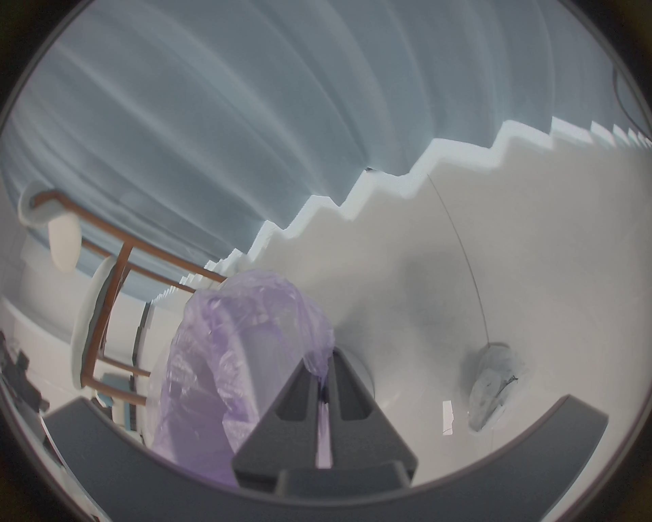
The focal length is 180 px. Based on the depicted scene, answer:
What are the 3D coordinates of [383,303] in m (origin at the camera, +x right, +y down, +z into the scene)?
(0.102, 0.073, 0.298)

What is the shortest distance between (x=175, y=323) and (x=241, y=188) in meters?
1.106

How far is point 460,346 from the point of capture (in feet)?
0.657

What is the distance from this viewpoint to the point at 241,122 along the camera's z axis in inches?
12.54

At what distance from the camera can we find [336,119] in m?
0.315

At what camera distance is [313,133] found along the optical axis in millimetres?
300

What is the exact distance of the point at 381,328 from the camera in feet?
0.920

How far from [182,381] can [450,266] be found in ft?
1.306

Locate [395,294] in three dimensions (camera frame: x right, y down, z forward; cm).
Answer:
(12.2, 5.7, 29.2)

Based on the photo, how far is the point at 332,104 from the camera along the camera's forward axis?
28.9 cm

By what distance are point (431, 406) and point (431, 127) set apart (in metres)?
0.536

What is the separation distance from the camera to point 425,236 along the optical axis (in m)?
0.301

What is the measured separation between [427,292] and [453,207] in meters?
0.177

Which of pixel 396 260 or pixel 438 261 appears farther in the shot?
pixel 396 260

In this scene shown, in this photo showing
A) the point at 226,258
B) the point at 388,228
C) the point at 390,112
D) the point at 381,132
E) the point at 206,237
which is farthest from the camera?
the point at 226,258

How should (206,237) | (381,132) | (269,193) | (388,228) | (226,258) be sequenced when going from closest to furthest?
1. (381,132)
2. (388,228)
3. (269,193)
4. (206,237)
5. (226,258)

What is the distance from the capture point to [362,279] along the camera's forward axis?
13.35 inches

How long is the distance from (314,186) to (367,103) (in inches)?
9.25

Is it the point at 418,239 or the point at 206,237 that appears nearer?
the point at 418,239

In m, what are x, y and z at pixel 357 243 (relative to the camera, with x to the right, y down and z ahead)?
(0.070, -0.041, 0.382)

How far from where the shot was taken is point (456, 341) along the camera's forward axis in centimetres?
20.7

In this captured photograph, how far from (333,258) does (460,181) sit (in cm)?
32.8

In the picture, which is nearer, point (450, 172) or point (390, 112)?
point (390, 112)
